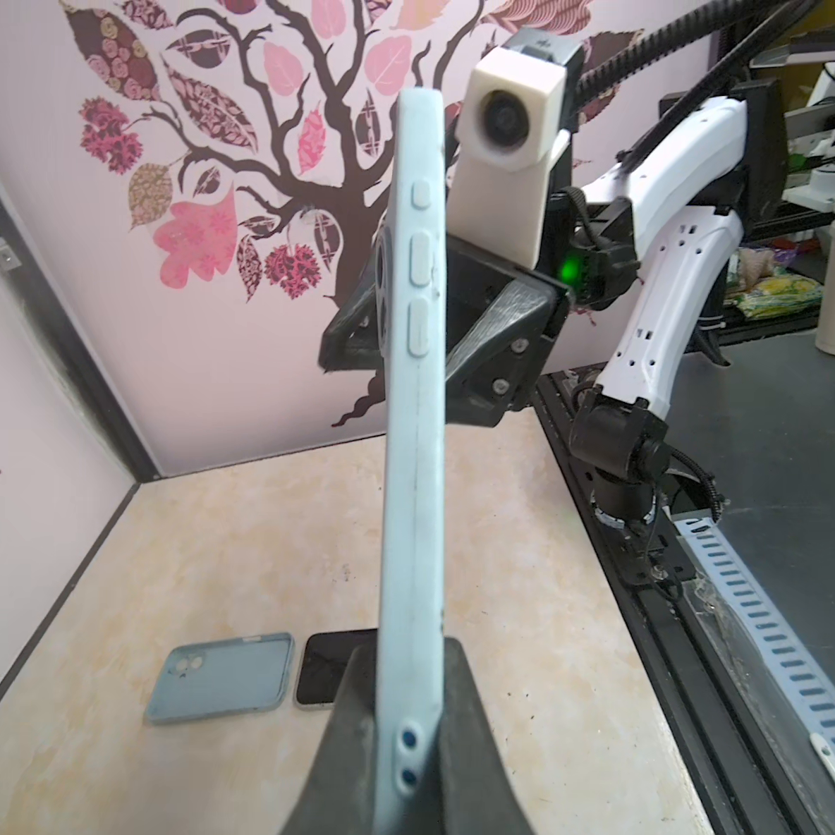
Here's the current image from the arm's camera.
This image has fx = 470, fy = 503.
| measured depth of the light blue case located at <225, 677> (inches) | 20.1 |
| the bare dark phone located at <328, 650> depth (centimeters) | 50.2 |
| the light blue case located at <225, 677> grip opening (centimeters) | 7.7 |
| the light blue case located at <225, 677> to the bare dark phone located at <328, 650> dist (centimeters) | 11.8 |
